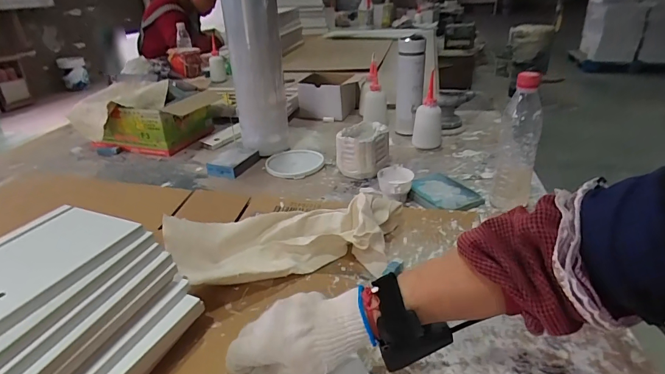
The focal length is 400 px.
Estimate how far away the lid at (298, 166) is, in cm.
86.3
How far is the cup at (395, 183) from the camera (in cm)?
71.4
